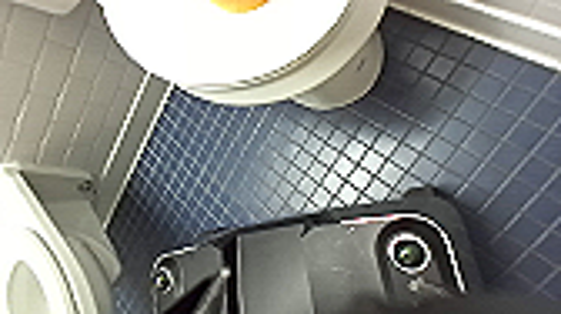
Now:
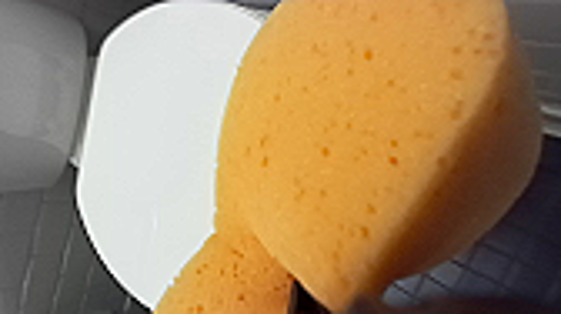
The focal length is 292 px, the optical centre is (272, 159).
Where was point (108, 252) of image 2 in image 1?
[138, 49]
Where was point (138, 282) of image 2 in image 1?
[166, 68]
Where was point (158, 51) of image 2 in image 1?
out of view
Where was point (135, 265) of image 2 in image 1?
[163, 57]
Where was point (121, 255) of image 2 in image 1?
[150, 51]
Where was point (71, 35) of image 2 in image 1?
out of view
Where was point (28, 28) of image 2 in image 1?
out of view
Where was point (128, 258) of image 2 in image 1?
[157, 53]
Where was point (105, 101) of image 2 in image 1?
out of view
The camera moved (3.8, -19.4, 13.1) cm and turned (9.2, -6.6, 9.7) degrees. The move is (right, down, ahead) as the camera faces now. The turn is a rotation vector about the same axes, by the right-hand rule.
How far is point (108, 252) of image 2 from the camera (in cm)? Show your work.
In image 1: (138, 49)
Lens distortion: small
Corrected for the turn = (138, 49) rotated by (-9.2, 6.6, -9.7) degrees = (170, 122)
Disparity in y = 122 - 252 = -130 px
Pixels from centre = 122 - 159 = -37 px
Depth = (focal length · move down - pixels from centre · move ahead) / disparity = (292 · (-19.4) - (-37) · 13.1) / (-130) = (-5664.8 - (-484.7)) / (-130) = -5180.1 / (-130) = 39.8 cm
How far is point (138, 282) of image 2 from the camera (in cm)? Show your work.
In image 1: (166, 68)
Lens distortion: small
Corrected for the turn = (166, 68) rotated by (-9.2, 6.6, -9.7) degrees = (196, 134)
Disparity in y = 134 - 282 = -148 px
Pixels from centre = 134 - 159 = -25 px
Depth = (focal length · move down - pixels from centre · move ahead) / disparity = (292 · (-19.4) - (-25) · 13.1) / (-148) = (-5664.8 - (-327.5)) / (-148) = -5337.3 / (-148) = 36.1 cm
